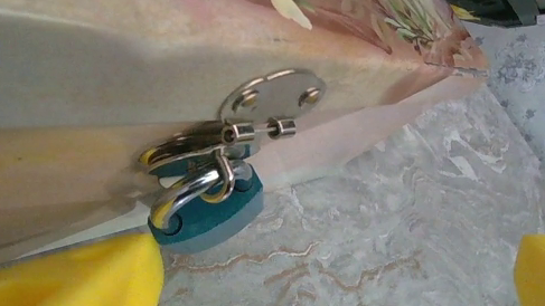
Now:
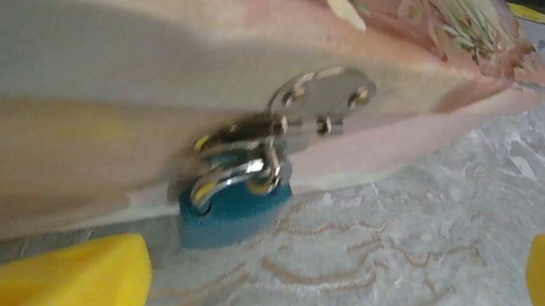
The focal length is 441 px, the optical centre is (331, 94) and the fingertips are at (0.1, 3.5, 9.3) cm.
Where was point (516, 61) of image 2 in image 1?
[454, 48]
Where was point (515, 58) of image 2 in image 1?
[453, 45]
